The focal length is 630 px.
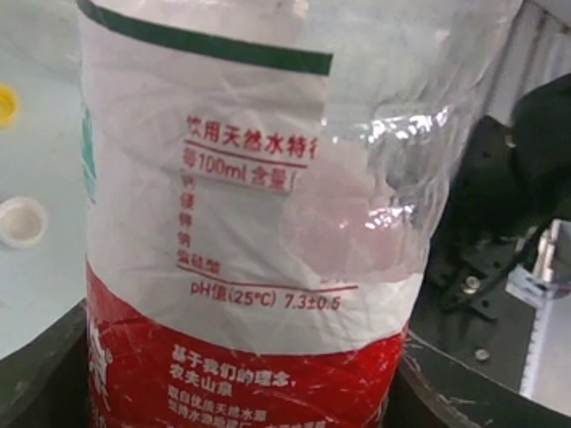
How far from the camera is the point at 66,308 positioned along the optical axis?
0.383 m

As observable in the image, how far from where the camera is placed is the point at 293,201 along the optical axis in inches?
2.88

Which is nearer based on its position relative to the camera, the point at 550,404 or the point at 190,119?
the point at 190,119

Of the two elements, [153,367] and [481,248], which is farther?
[481,248]

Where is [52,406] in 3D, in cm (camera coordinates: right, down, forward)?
(-3.5, 2.9, 9.0)

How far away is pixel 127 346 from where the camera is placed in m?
0.084

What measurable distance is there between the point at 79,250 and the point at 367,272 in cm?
35.3

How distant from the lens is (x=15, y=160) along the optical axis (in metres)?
0.411

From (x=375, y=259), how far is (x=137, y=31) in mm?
40

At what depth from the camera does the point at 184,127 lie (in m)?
0.070

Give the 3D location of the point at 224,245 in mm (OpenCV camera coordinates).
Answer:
(-7, 4, 75)

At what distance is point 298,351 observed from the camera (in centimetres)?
8.0

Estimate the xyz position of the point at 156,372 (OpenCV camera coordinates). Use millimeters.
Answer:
(-17, 21, 82)

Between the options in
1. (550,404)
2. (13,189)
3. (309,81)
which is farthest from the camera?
(550,404)

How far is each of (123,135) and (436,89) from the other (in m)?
0.037

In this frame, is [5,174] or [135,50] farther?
[5,174]

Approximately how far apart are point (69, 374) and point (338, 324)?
48mm

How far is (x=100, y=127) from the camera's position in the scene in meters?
0.077

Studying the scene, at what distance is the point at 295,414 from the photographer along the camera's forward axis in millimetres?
84

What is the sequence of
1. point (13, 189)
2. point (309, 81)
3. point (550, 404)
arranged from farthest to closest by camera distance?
point (550, 404), point (13, 189), point (309, 81)

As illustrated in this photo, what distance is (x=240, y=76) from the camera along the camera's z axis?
6.7cm

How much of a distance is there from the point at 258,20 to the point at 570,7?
765 millimetres
